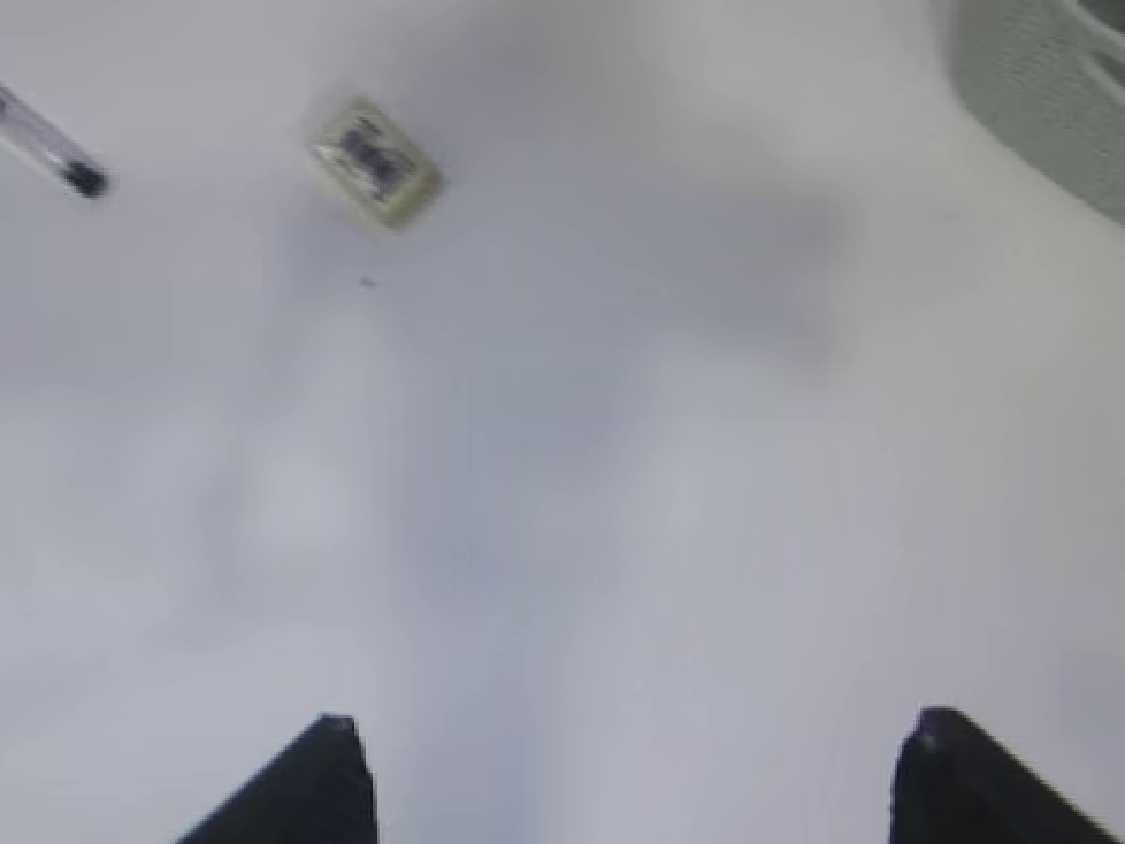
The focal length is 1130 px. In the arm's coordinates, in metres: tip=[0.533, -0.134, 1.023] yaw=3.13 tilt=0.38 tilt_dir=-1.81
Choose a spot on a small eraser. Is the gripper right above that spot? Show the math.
Small eraser: at (366, 150)
Spot straight below the gripper: (550, 551)
Offset right in the image ≈ -0.053 m
Offset up in the image ≈ 0.120 m
Image right, in the arm's axes = (cos(yaw), sin(yaw)) = (cos(3.13), sin(3.13)) = (-1.000, 0.012)
Image up, in the arm's axes = (-sin(yaw), cos(yaw)) = (-0.012, -1.000)
Move = offset right × image right + offset up × image up = -0.053 × (-1.000, 0.012) + 0.120 × (-0.012, -1.000) = (0.052, -0.121) m
Goal = tip + move = (0.533, -0.134) + (0.052, -0.121) = (0.585, -0.255) m
Distance to move = √(0.052² + (-0.121)²) = 0.132 m
Lined up (within 0.02 m)? 0.132 ≥ 0.02, so no
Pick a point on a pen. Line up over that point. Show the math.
Pen: at (19, 125)
Spot straight below the gripper: (550, 551)
Offset right in the image ≈ -0.157 m
Offset up in the image ≈ 0.129 m
Image right, in the arm's axes = (cos(yaw), sin(yaw)) = (cos(3.13), sin(3.13)) = (-1.000, 0.012)
Image up, in the arm's axes = (-sin(yaw), cos(yaw)) = (-0.012, -1.000)
Move = offset right × image right + offset up × image up = -0.157 × (-1.000, 0.012) + 0.129 × (-0.012, -1.000) = (0.155, -0.131) m
Goal = tip + move = (0.533, -0.134) + (0.155, -0.131) = (0.688, -0.265) m
Distance to move = √(0.155² + (-0.131)²) = 0.203 m
Lined up to begin with (within 0.02 m)? 0.203 ≥ 0.02, so no
